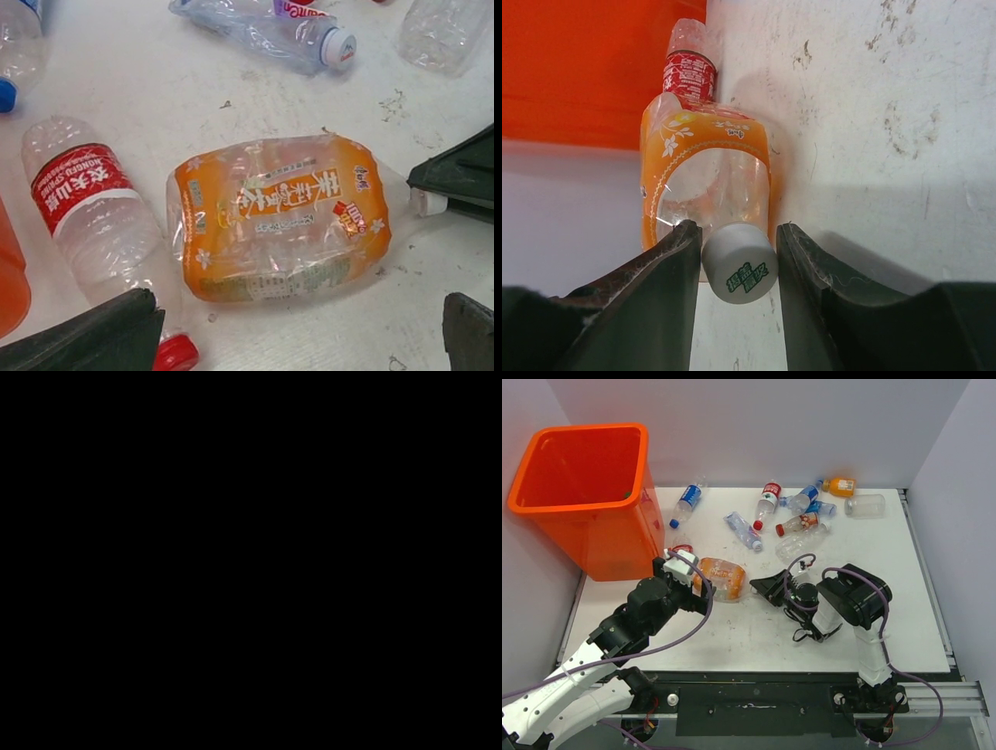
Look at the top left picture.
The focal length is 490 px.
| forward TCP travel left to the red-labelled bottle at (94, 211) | 15.5 cm |
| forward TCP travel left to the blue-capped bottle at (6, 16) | 34.5 cm |
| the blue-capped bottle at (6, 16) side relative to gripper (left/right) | left |
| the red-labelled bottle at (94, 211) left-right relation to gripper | left |
